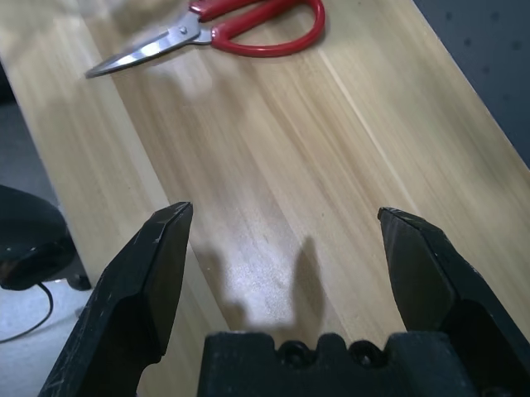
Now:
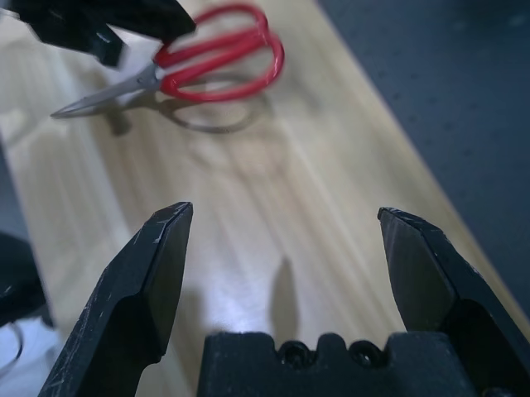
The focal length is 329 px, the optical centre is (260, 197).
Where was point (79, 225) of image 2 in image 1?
[105, 178]
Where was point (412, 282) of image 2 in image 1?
on the gripper
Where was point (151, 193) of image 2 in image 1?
[180, 141]
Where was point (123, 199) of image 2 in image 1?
[150, 149]
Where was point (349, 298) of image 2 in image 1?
hidden
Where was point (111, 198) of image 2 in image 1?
[137, 148]
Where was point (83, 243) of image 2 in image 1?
[111, 197]
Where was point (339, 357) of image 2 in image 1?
on the gripper
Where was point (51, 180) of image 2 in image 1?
[70, 130]
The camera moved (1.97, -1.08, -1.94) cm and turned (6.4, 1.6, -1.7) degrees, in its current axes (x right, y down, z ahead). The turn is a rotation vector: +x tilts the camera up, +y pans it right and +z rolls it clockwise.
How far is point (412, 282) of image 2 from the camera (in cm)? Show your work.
In image 1: it moves with the camera, so can't triangulate
Estimated depth ≈ 9.8 cm
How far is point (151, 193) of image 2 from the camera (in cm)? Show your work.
In image 1: (180, 141)
Lens distortion: small
Without the rotation = (180, 141) rotated by (-6.4, -1.6, 1.7) degrees = (172, 176)
Parallax in x = 172 - 151 = 21 px
Pixels from centre = 172 - 260 = -88 px
Depth = (focal length * move right - pixels from centre * move ahead) / parallax = (329 * 1.97 - (-88) * (-1.94)) / 21 = (648.13 - 170.72) / 21 = 477.41 / 21 = 22.7 cm
